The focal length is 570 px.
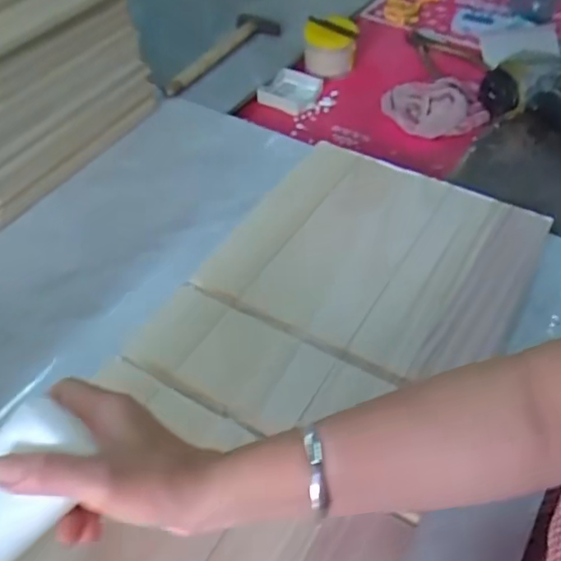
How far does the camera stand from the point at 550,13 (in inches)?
39.02

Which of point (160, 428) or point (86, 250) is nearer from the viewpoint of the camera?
point (160, 428)

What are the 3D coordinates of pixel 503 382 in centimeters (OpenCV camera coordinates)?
(13.6, 6.3, 34.8)

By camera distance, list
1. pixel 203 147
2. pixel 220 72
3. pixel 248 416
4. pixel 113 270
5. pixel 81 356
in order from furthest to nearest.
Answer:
pixel 220 72
pixel 203 147
pixel 113 270
pixel 81 356
pixel 248 416

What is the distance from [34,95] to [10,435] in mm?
417

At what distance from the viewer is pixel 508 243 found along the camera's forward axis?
1.952ft

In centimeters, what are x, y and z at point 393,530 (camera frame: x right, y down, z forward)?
(8.0, 17.7, 40.2)

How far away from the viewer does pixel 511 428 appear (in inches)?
13.43

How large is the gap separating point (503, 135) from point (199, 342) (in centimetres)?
51.7

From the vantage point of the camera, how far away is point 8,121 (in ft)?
1.949

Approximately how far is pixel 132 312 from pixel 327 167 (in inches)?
11.41

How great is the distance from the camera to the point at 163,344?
510 millimetres

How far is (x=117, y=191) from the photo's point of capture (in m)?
0.657

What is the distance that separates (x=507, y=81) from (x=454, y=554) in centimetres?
58.9

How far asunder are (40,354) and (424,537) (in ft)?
1.173

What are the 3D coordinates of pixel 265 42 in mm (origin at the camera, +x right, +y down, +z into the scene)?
(-24, -375, 895)

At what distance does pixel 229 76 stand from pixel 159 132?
6.27 inches

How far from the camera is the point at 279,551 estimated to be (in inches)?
15.18

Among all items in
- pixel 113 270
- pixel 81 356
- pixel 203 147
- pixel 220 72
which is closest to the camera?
pixel 81 356

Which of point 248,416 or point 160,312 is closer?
point 248,416

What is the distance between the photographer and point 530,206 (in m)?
0.640

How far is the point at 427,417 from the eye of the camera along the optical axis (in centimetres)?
34.9
